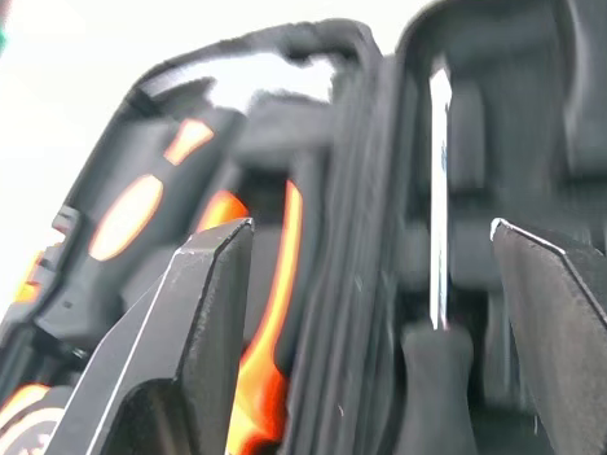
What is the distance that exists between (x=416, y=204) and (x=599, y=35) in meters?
0.08

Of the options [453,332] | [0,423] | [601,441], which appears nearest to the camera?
[601,441]

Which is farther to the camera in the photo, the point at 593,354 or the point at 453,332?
the point at 453,332

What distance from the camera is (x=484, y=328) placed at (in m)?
0.13

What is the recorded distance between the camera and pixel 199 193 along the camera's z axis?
19.5 cm

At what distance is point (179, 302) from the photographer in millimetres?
70

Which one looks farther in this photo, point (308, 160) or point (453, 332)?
point (308, 160)

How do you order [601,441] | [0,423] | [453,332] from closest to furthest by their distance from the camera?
1. [601,441]
2. [453,332]
3. [0,423]

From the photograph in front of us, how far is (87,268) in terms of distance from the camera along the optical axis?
19.0 cm

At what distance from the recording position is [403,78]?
0.596ft

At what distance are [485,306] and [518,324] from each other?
3.5 cm

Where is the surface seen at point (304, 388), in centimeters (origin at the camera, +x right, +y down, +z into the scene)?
(0.0, 4.2, 13.6)

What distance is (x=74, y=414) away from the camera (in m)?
0.06

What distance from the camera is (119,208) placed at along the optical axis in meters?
0.20

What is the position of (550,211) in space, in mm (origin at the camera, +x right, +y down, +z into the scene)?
(71, -4, 142)

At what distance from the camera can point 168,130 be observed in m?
0.22

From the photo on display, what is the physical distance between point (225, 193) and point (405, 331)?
0.277 ft

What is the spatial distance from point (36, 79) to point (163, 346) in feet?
1.21

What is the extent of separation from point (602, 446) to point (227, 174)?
0.15 m

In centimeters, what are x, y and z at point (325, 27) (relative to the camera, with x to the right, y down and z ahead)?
(0.9, -8.5, 21.4)

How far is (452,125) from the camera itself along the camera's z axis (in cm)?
17.1

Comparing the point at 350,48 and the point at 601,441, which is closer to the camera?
the point at 601,441

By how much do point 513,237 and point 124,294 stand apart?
135 mm
